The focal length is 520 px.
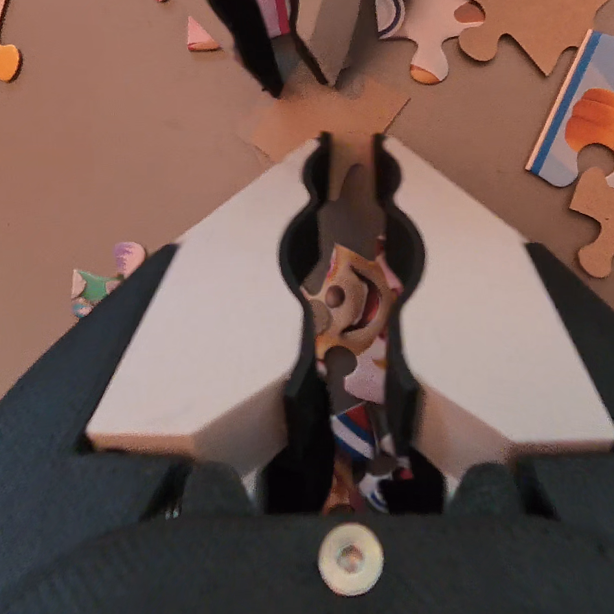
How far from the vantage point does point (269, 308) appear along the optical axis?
84 mm

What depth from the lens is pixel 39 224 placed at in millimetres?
175

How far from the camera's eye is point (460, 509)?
0.199 feet

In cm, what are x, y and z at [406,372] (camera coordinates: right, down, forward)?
(1.4, 0.8, 7.4)

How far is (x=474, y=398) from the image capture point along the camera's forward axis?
0.230 ft

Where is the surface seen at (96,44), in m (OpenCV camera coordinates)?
(-0.065, -0.082, 0.156)

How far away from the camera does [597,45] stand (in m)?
0.126

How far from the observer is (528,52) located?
0.131 metres

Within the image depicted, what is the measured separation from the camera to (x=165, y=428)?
0.071m

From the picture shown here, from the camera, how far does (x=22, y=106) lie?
0.543ft

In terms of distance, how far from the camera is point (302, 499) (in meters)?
0.180
